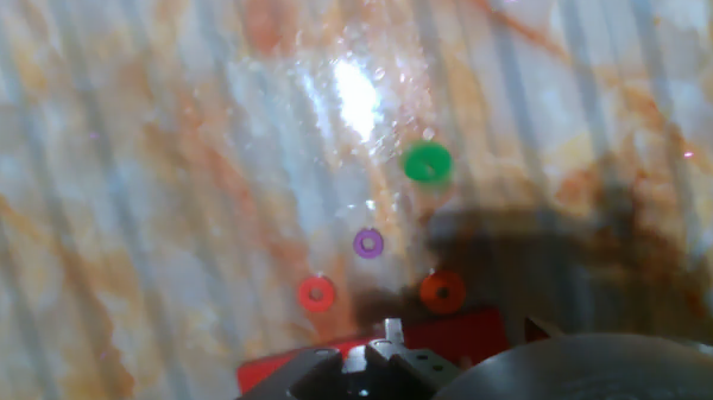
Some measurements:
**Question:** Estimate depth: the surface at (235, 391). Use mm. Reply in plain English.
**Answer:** The surface at (235, 391) appears at a camera distance of 375 millimetres.

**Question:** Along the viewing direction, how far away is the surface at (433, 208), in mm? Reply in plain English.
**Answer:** Relative to the camera, the surface at (433, 208) sits at a depth of 356 millimetres.

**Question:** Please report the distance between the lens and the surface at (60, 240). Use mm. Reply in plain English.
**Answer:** The photo places the surface at (60, 240) at a depth of 372 millimetres.

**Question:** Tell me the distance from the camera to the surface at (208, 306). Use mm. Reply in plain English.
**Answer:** Relative to the camera, the surface at (208, 306) sits at a depth of 371 millimetres.

